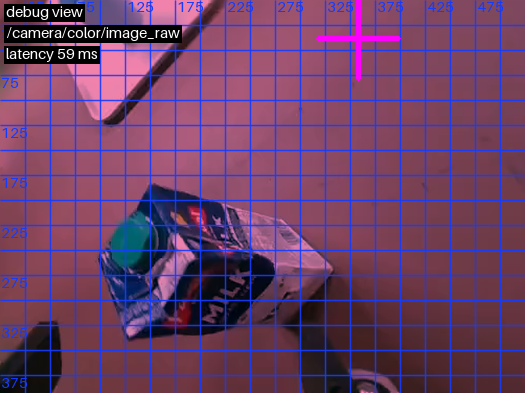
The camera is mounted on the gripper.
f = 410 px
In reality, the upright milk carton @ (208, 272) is 9.1 cm wide.
